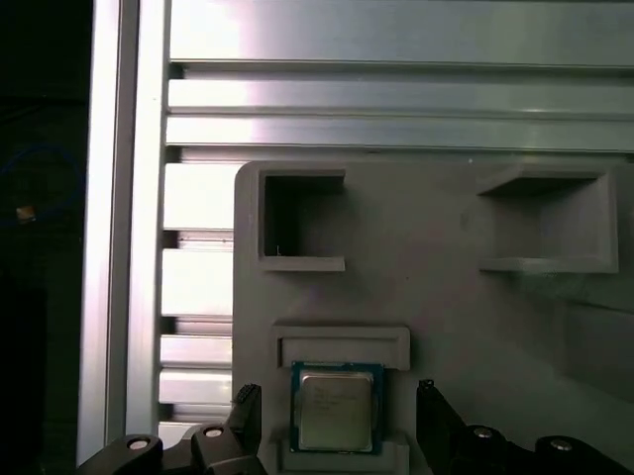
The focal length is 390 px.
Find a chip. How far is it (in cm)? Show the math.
Position in the image: (335, 411)
Edge pixels: (293, 406), (380, 408)
Size in pixels = sqrt((380 - 293)^2 + (408 - 406)^2) = 87 px
Actual size: about 3.5 cm
Distance = focal length * actual size / size in pixels = 390 * 3.5 / 87 = 15.7 cm
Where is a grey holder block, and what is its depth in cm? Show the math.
Position in the image: (383, 345)
Edge pixels: (273, 346), (409, 348)
Size in pixels = sqrt((409 - 273)^2 + (348 - 346)^2) = 136 px
Actual size: about 5.6 cm
Distance = focal length * actual size / size in pixels = 390 * 5.6 / 136 = 16.1 cm
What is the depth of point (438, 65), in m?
0.182
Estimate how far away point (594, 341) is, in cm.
14.9
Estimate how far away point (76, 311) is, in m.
1.030
